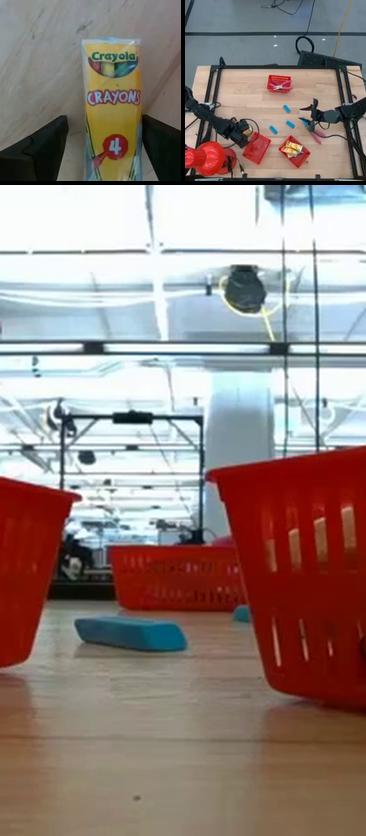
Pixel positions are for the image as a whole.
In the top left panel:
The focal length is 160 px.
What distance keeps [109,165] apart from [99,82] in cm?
4.5

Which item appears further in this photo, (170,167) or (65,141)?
(65,141)

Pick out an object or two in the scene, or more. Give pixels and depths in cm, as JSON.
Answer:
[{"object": "yellow Crayola crayon pack", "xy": [113, 108], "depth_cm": 8.5}]

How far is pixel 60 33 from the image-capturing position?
10.0cm

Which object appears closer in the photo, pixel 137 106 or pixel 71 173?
pixel 137 106

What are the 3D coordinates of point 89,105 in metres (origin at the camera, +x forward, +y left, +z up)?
(0.087, 0.001, -0.008)

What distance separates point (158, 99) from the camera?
105 mm

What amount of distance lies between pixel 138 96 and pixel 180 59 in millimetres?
42

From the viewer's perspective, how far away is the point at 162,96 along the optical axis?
0.343ft

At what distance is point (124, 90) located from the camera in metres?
0.09

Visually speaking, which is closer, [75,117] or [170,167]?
[170,167]

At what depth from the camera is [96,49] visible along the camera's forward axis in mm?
84

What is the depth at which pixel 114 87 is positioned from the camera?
0.277ft

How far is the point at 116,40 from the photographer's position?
84 millimetres

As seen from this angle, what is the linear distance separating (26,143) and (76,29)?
0.231 ft

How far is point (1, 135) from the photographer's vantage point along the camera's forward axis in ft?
0.34

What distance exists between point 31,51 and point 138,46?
0.211 ft

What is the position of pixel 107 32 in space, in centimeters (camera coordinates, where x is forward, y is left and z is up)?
(10.1, -1.1, 3.5)
